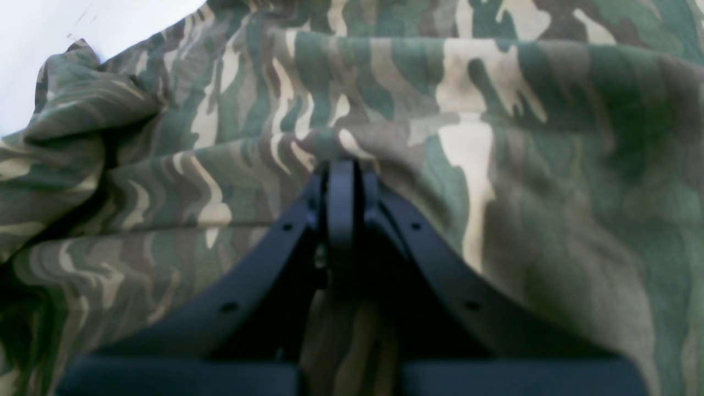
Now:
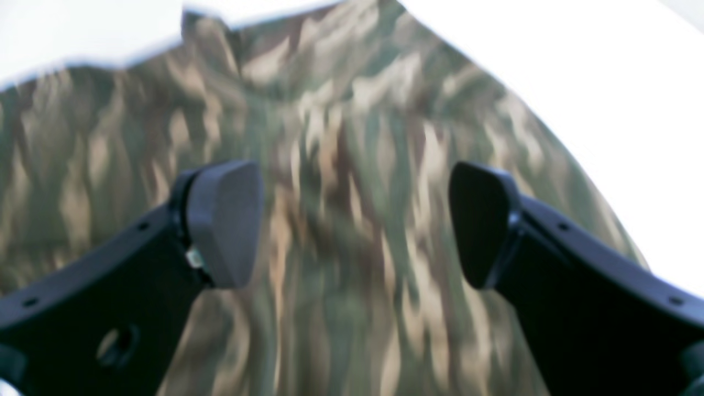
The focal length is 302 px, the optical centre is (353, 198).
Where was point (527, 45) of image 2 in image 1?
out of view
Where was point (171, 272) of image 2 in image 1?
on the gripper
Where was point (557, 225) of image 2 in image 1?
on the gripper
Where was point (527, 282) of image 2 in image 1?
on the gripper
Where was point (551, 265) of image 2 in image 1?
on the gripper
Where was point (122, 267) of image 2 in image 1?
on the gripper
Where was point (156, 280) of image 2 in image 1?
on the gripper
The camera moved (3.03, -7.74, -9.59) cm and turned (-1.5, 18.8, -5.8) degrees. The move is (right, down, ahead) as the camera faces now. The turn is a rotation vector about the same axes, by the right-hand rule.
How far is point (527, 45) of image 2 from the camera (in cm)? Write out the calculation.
In image 1: out of view, so can't triangulate
Estimated depth ≈ 23.9 cm
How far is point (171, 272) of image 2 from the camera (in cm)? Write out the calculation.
In image 1: it moves with the camera, so can't triangulate
Estimated depth ≈ 6.9 cm
